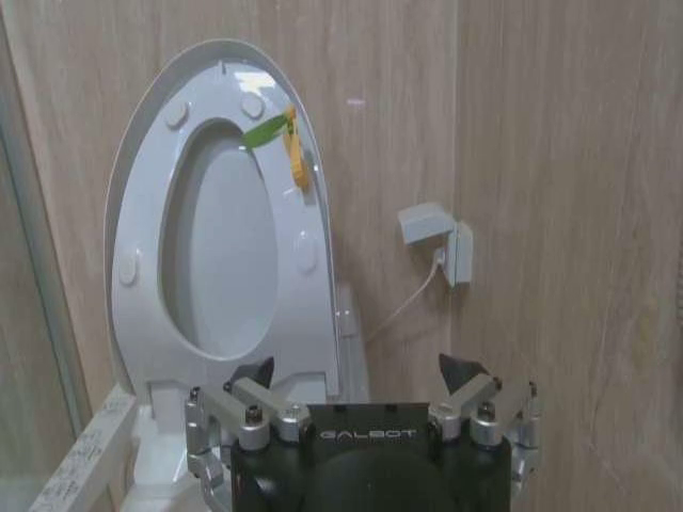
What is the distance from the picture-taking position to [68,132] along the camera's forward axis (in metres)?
0.867

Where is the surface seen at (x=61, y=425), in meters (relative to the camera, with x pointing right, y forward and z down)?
(-0.816, 0.989, 0.367)

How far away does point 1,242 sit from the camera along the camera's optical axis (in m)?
0.854

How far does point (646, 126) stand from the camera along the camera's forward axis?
0.318 m

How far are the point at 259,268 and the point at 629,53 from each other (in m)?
0.547

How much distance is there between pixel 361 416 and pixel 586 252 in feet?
1.265

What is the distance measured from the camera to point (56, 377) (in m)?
0.969

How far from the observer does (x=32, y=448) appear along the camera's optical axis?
36.50 inches

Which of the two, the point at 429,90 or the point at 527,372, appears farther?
the point at 429,90

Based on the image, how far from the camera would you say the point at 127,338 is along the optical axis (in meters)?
0.578

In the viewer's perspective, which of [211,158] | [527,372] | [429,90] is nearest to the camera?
[527,372]

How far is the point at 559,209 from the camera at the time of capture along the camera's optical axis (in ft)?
1.470

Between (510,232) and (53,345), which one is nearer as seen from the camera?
(510,232)

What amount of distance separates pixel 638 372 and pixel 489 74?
470 mm

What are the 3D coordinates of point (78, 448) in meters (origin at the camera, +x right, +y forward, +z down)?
(-0.456, 0.588, 0.248)

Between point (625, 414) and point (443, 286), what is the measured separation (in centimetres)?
58.2

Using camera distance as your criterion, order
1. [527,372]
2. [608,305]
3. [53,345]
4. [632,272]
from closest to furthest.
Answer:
[632,272] → [608,305] → [527,372] → [53,345]

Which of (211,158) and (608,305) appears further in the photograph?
(211,158)

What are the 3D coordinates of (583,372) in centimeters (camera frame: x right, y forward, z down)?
(29.4, 41.3, 10.6)

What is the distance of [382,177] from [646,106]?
0.607 m

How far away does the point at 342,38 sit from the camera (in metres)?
0.822

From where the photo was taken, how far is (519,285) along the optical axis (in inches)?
22.21

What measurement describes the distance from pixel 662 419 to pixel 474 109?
1.807 ft
